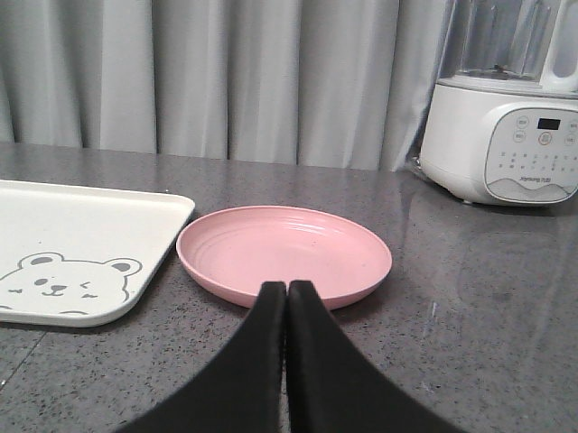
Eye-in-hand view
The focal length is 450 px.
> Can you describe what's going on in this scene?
A round pink dish sits on a dark speckled surface, with a flat white item partly in view on its left. A white appliance with a clear upper part stands at the back right, in front of a pale curtain. A dark, narrow pointed shape reaches up from the bottom edge, probably part of the gripper.
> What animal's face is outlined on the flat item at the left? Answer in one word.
Bear
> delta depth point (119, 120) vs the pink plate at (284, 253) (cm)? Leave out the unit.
34.7
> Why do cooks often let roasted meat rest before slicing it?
Resting helps the meat hold on to more of its juices when it's cut.
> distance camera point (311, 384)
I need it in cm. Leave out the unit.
7.1
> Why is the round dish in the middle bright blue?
The round dish in the middle is actually pink, not blue.
